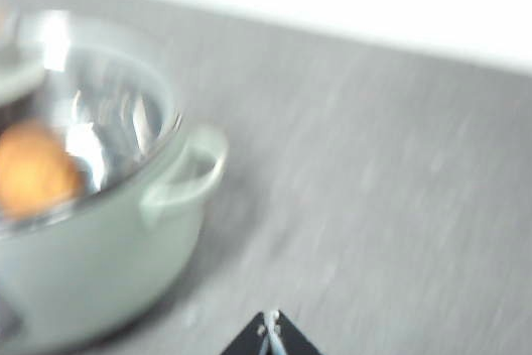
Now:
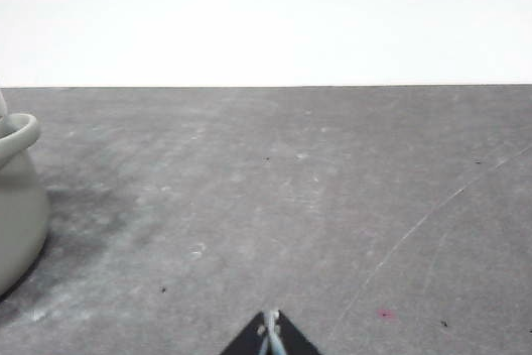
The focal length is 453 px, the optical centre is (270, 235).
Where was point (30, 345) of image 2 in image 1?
[188, 350]
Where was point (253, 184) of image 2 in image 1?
[383, 196]
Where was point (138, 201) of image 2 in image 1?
[271, 195]
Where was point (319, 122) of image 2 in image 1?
[458, 119]
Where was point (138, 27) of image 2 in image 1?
out of view
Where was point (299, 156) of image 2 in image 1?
[433, 167]
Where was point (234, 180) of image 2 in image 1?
[364, 186]
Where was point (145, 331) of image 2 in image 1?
hidden
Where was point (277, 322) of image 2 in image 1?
on the gripper
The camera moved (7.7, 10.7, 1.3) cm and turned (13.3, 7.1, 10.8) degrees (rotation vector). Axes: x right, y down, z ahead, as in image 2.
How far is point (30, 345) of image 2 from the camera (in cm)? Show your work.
Same point in image 1: (188, 350)
Lens distortion: small
Without the rotation = (188, 350) rotated by (-13.3, -7.1, -10.8) degrees = (154, 498)
Disparity in y = 498 - 345 = 153 px
Pixels from centre = 498 - 235 = 263 px
Depth = (focal length · move down - pixels from centre · move ahead) / disparity = (453 · 10.7 - 263 · 1.3) / 153 = (4847.1 - 341.9) / 153 = 4505.2 / 153 = 29.4 cm
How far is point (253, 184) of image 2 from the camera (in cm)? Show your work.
Same point in image 1: (383, 196)
Lens distortion: small
Without the rotation = (383, 196) rotated by (-13.3, -7.1, -10.8) degrees = (326, 286)
Disparity in y = 286 - 184 = 102 px
Pixels from centre = 286 - 235 = 51 px
Depth = (focal length · move down - pixels from centre · move ahead) / disparity = (453 · 10.7 - 51 · 1.3) / 102 = (4847.1 - 66.3) / 102 = 4780.8 / 102 = 46.9 cm
